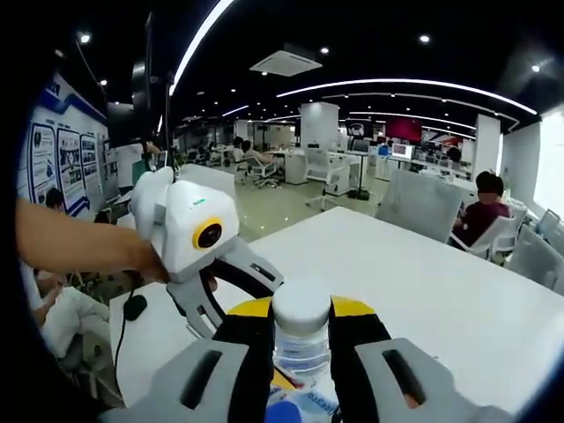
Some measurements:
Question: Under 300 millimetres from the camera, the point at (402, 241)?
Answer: no

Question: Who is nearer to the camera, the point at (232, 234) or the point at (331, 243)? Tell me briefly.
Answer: the point at (232, 234)

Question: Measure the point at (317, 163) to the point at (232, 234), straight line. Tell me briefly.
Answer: Close to 3112 millimetres.

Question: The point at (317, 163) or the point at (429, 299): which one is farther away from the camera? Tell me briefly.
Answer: The farther one is the point at (317, 163).

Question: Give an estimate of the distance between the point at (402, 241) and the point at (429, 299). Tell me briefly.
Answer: They're about 344 millimetres apart.

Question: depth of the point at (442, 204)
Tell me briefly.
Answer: 729 millimetres or so.

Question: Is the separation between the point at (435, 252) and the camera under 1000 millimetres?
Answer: yes

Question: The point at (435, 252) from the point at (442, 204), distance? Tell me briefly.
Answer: Just about 279 millimetres.

